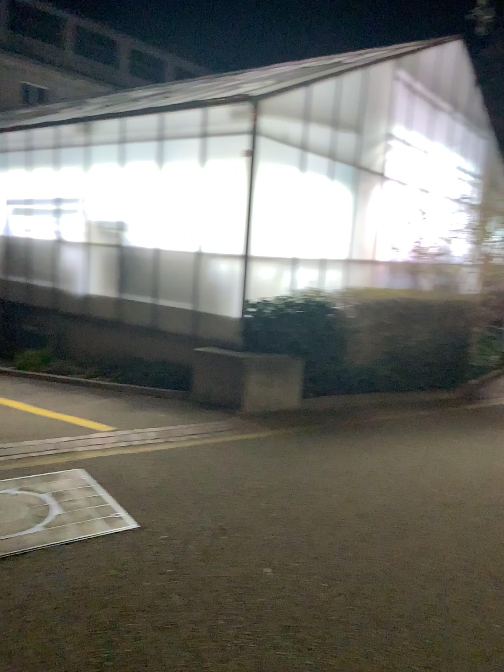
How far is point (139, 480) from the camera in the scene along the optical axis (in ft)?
13.9

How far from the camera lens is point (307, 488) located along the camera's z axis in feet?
14.5

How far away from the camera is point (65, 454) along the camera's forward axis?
4.45 meters

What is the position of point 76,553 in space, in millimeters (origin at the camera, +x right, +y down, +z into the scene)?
(-989, 1274, 3150)

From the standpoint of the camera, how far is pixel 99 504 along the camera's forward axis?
12.3 ft

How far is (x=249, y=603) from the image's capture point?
283 centimetres

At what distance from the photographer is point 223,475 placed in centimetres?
453

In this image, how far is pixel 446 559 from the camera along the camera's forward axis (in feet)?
11.3

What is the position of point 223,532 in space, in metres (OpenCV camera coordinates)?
(-0.18, 1.31, 3.57)

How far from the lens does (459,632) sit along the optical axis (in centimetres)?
274

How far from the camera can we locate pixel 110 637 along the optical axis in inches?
98.0

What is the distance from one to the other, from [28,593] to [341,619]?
61.2 inches

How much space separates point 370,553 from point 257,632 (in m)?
1.10

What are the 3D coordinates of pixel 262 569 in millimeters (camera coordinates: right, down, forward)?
(65, 1369, 3164)
